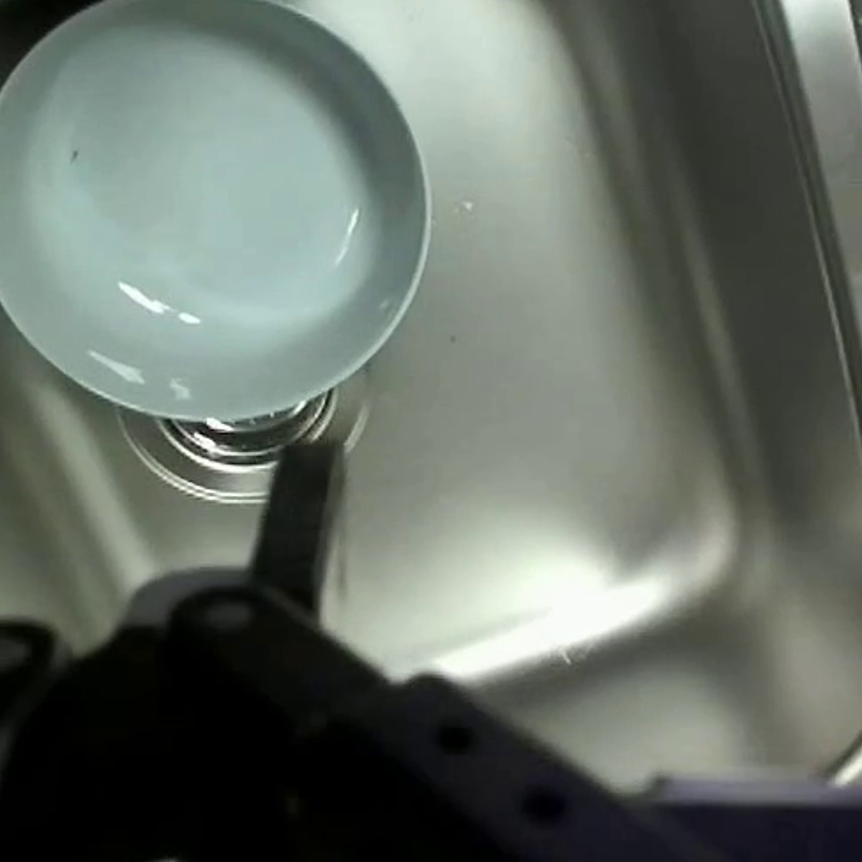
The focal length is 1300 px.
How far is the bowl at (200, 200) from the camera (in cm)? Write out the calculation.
True span ≈ 18.4 cm
Edges: (38, 42), (361, 366)
Span in pixels = √((361 − 38)² + (366 − 42)²) = 457 px
Distance from the camera = focal length × true span / span in pixels = 1300 × 18.4 / 457 = 52.3 cm
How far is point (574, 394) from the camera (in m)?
0.614
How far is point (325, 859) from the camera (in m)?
0.096
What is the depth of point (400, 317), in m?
0.545
